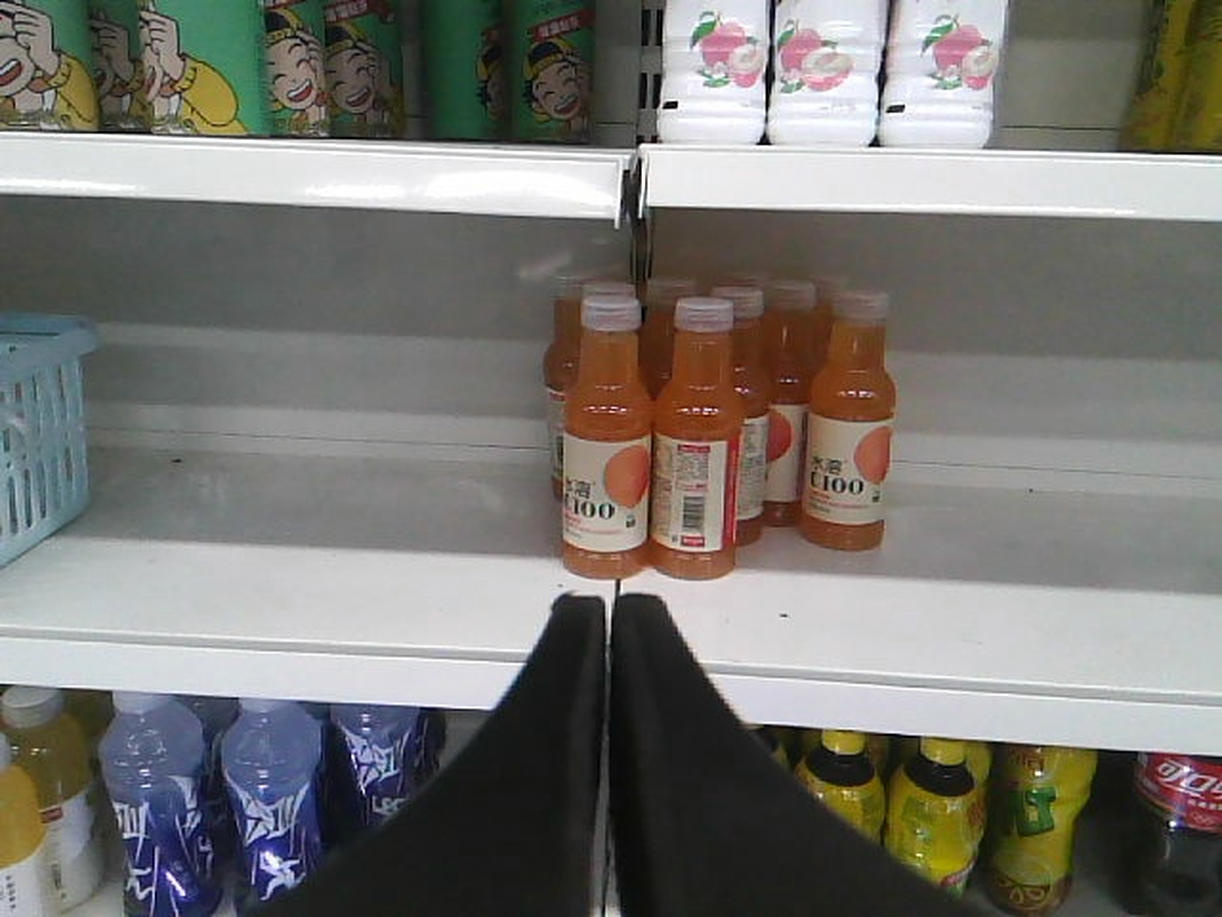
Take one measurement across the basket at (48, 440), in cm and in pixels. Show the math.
Actual size ≈ 17.0 cm
Endpoints: (48, 316), (48, 533)
Size in the image = 533 - 316 = 217 px
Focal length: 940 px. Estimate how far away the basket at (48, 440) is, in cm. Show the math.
Depth = focal length * actual size / size in the image = 940 * 17.0 / 217 = 73.6 cm
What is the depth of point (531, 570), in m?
0.680
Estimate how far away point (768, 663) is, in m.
0.569
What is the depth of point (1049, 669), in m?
0.571
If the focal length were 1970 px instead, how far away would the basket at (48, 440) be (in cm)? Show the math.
Depth = focal length * actual size / size in the image = 1970 * 17.0 / 217 = 154.3 cm
